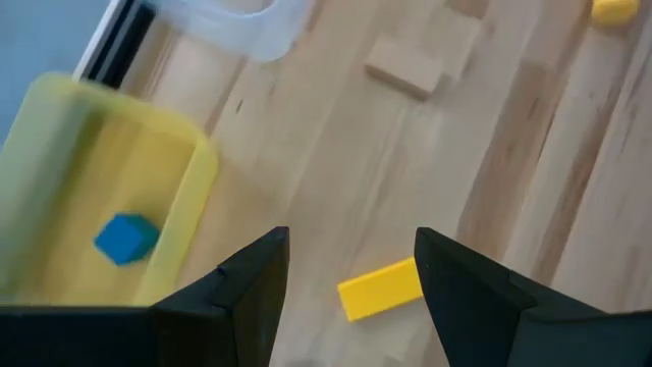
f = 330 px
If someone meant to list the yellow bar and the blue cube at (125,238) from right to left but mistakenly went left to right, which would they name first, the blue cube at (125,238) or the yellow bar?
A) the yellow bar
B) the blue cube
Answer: B
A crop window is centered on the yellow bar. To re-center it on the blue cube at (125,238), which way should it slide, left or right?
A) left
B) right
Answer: A
